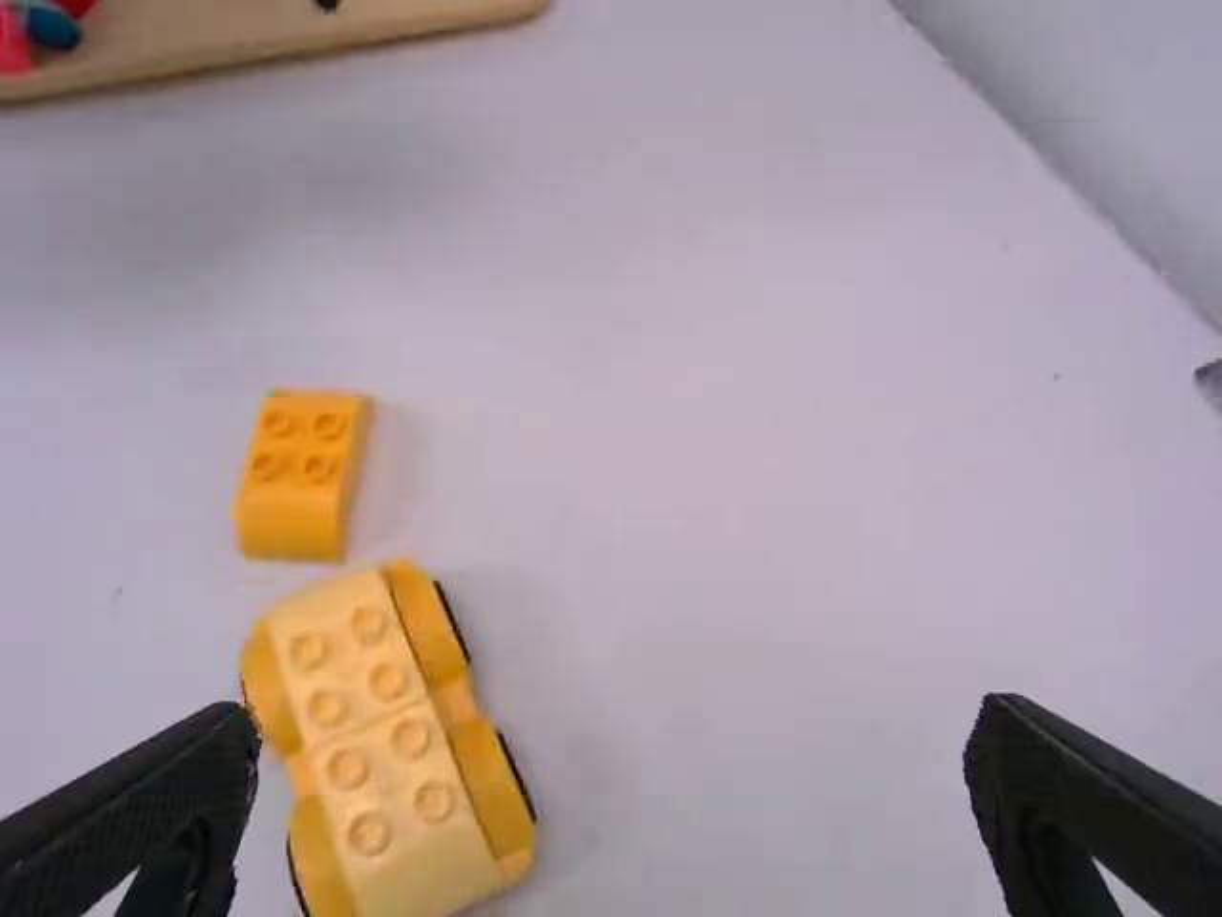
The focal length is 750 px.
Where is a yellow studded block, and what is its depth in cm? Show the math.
Pixel: (308, 447)
Edge pixels: (284, 556), (316, 392)
Span in pixels = √((316 - 284)² + (556 - 392)²) = 167 px
Real span ≈ 5.6 cm
Depth = focal length · real span / span in pixels = 750 · 5.6 / 167 = 25.1 cm
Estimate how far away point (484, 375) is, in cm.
28.7
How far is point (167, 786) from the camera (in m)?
0.077
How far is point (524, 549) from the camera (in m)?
0.254
